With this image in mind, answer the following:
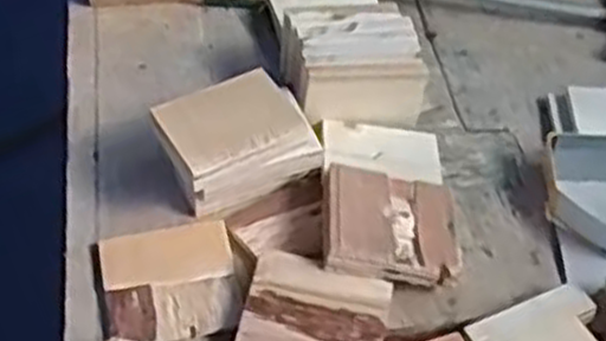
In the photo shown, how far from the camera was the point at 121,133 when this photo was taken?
27.34 inches

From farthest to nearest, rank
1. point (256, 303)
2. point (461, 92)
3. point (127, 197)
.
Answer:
point (461, 92) > point (127, 197) > point (256, 303)

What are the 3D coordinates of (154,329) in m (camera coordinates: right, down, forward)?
(-0.094, 0.101, 0.584)

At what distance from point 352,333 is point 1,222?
3.100 feet

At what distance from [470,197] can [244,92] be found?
186 mm

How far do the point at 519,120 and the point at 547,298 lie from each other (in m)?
0.185

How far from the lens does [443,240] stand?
2.023 ft

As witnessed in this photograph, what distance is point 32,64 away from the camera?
1689 millimetres

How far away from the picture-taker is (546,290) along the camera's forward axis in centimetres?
61.0

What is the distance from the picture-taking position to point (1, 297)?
4.384 ft

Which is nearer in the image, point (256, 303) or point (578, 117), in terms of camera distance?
point (256, 303)

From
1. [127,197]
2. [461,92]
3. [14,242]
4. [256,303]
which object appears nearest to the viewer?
[256,303]

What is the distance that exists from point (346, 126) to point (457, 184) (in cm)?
9.5

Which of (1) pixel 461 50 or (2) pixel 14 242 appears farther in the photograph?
(2) pixel 14 242

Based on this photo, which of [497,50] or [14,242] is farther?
[14,242]

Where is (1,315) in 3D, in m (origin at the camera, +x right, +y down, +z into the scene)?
(-0.436, 0.210, 1.330)

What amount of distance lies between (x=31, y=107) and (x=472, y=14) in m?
1.092

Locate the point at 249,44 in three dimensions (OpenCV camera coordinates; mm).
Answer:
(-46, -107, 786)

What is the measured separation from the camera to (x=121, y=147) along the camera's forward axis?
684 mm

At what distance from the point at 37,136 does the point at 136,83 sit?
84.6cm

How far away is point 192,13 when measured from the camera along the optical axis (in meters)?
0.793

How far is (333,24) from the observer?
70.4 cm

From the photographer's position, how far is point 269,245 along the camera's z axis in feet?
2.044
